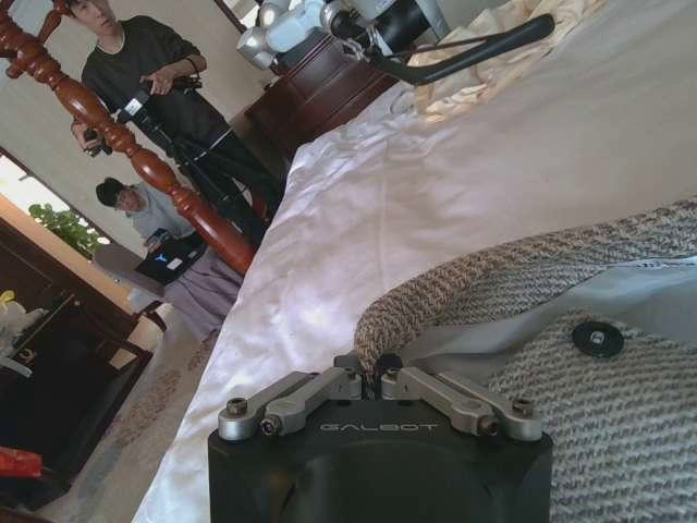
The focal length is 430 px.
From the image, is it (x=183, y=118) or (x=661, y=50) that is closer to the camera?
(x=661, y=50)

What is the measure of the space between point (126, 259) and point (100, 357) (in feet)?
4.21

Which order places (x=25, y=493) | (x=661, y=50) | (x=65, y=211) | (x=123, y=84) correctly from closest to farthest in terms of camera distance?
(x=661, y=50), (x=123, y=84), (x=25, y=493), (x=65, y=211)

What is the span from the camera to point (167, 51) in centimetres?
188.4

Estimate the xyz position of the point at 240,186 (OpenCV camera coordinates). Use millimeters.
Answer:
(-563, -426, 2322)

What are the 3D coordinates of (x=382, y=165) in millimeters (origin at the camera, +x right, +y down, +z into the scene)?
(84, -214, 915)

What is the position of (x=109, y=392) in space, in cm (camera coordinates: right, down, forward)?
(-184.2, 100.5, 333.4)

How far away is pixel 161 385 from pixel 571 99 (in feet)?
9.75

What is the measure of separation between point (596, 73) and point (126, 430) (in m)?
3.06

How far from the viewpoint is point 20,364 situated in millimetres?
2753

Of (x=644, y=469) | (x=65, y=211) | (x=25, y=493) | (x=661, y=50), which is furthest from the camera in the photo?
(x=65, y=211)

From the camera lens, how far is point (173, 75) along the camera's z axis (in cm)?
181.5

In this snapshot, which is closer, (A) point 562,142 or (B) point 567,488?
(B) point 567,488

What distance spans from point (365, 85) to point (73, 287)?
379.2 cm

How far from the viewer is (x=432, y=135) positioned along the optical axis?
847 millimetres

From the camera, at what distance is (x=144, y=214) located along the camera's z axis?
10.691 ft

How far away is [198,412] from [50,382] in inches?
126.34

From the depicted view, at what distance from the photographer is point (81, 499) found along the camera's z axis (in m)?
2.41

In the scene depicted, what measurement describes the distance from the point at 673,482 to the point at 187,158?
216.6 cm

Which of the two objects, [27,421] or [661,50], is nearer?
[661,50]

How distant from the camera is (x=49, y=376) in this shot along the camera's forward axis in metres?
3.13

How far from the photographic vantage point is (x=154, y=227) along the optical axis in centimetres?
330.6

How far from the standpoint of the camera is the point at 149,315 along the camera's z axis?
150.00 inches
